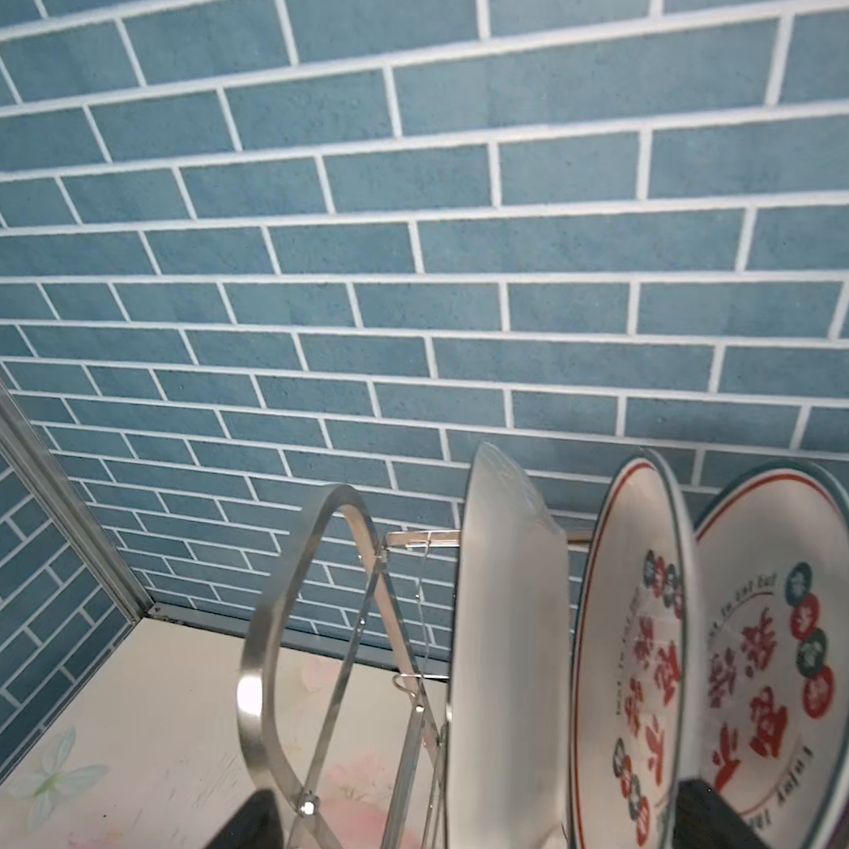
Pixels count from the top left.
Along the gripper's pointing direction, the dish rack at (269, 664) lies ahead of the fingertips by 130 millimeters.
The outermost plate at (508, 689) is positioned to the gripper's right.
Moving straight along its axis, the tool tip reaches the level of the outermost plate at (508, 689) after 86 millimeters.
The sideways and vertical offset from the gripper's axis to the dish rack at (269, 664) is 92 millimeters to the left and 91 millimeters down.
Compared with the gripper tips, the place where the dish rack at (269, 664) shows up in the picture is higher.
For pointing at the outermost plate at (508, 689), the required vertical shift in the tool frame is down.
